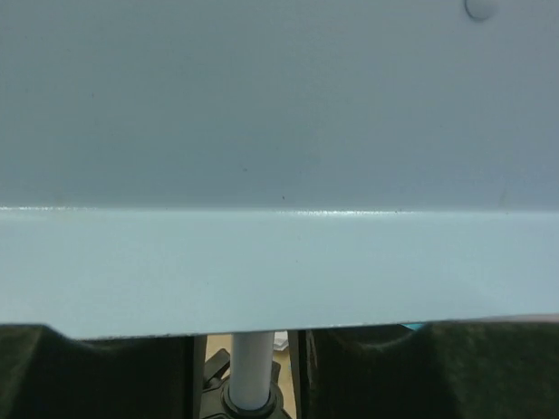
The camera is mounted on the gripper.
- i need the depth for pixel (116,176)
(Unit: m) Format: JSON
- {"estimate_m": 0.087}
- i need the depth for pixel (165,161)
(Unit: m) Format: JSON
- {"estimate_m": 0.088}
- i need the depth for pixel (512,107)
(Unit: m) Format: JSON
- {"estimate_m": 0.098}
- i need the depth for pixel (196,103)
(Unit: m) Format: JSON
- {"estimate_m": 0.086}
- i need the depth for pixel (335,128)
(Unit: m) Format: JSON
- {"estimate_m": 0.092}
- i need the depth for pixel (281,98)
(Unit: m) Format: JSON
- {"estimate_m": 0.089}
